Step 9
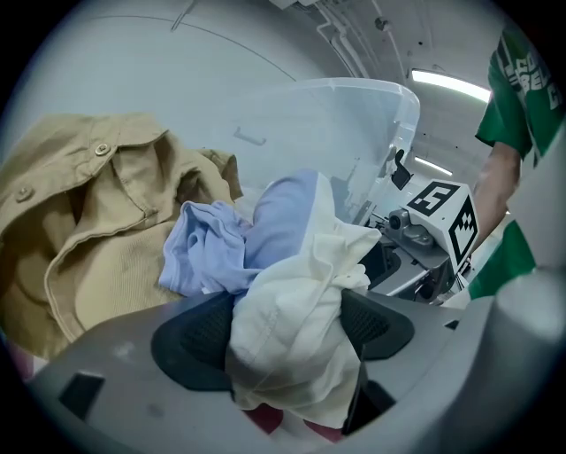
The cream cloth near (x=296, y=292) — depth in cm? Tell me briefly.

It's about 7.2 cm away.

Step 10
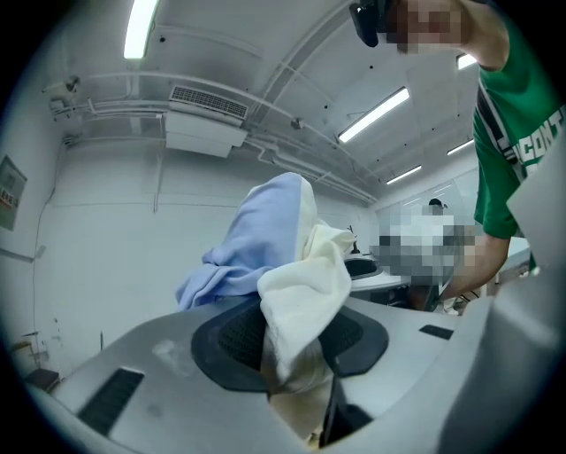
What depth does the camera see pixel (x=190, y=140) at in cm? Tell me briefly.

Maybe 129.0 cm.

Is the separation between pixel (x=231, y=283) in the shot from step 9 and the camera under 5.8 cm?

No

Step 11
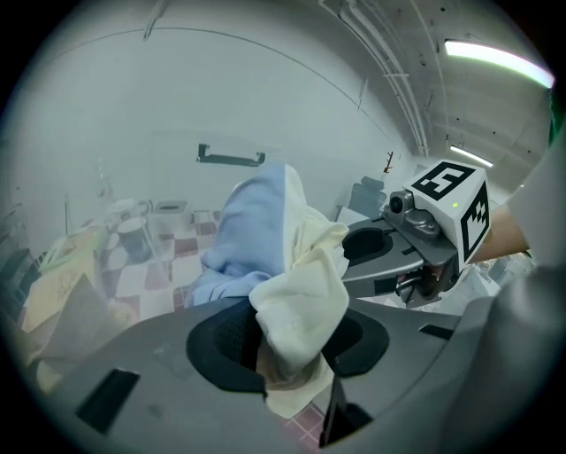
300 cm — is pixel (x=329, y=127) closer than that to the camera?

Yes

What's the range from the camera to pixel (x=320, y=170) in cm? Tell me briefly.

166.6 cm.

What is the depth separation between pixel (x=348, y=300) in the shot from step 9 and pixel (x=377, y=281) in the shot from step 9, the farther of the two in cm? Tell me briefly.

Depth difference is 3.8 cm.

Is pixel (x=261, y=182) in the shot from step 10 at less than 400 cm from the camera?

Yes

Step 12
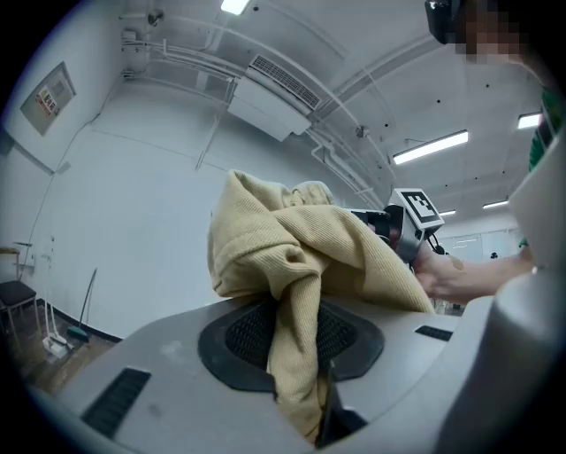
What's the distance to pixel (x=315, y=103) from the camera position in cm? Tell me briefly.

Looks like 120.4 cm.

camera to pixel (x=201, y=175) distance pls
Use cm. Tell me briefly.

Roughly 128.3 cm from the viewpoint.

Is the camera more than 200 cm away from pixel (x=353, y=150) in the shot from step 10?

Yes

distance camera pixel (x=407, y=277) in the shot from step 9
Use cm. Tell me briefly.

Roughly 9.6 cm from the viewpoint.

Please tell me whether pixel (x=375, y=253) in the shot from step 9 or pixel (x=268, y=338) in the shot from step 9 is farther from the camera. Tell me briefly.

Pixel (x=375, y=253) in the shot from step 9 is the farther one.

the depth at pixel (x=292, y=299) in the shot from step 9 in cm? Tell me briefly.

Around 6.8 cm.

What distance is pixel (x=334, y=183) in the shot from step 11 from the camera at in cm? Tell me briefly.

Somewhere near 191.2 cm.

